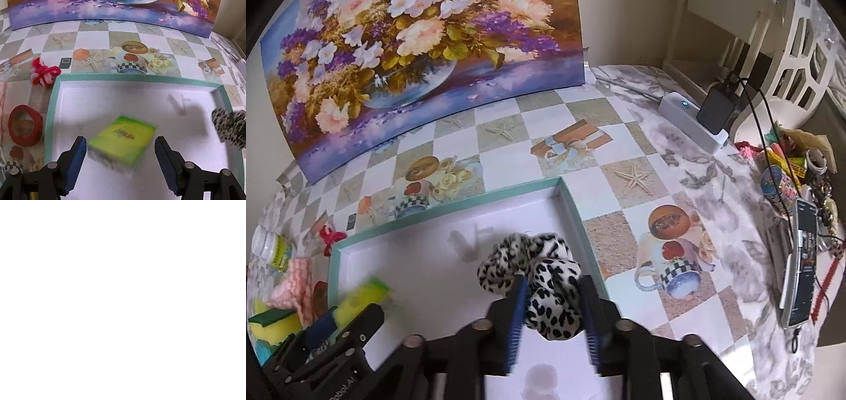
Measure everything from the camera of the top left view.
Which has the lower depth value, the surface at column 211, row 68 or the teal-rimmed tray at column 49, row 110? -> the teal-rimmed tray at column 49, row 110
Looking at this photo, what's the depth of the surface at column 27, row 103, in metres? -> 0.170 m
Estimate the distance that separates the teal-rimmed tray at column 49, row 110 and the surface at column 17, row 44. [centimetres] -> 22.6 cm
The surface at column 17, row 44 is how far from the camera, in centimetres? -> 22.1 cm
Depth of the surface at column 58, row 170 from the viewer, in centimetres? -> 6.7 cm
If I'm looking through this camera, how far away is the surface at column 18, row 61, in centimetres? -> 20.0 cm
